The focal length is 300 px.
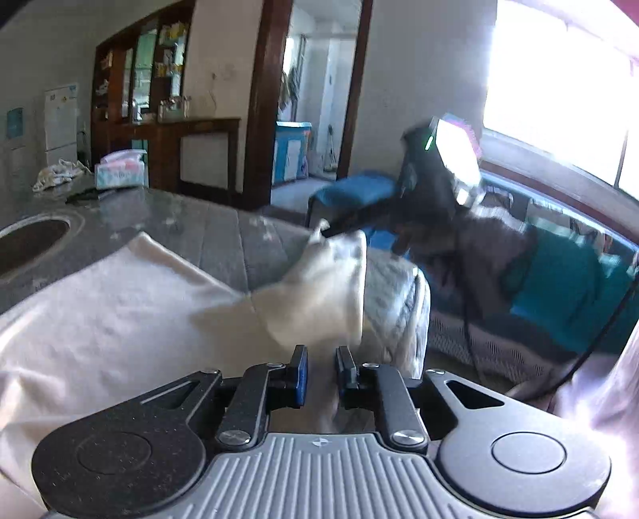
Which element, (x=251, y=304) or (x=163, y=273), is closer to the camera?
(x=251, y=304)

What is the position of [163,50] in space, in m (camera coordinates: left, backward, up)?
(1.684, -2.084, 2.430)

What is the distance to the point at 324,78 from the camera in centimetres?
329.8

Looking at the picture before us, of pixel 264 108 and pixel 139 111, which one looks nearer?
pixel 264 108

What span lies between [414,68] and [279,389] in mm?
1879

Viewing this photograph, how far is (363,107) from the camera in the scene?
1614mm

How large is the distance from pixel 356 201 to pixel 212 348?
976mm

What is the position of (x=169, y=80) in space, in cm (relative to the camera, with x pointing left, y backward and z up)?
(162.6, -231.1, 212.0)

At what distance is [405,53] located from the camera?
52.28 inches

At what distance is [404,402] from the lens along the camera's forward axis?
0.074 m

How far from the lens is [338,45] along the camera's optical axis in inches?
120.60

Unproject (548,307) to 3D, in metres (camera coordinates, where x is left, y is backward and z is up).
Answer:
(-0.204, -0.209, -0.025)

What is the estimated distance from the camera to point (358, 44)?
55.56 inches

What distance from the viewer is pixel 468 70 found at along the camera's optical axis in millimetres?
1234

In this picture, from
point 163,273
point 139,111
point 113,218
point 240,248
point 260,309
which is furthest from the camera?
point 139,111

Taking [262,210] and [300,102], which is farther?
[300,102]

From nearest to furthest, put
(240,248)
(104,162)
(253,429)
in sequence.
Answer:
(253,429), (240,248), (104,162)

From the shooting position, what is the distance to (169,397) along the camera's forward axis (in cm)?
7.4

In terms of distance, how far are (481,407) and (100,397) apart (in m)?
0.211

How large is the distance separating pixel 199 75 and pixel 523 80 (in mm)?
2573

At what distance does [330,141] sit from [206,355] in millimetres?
4361

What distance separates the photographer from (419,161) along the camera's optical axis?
0.748ft

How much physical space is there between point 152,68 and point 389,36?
2.460 metres
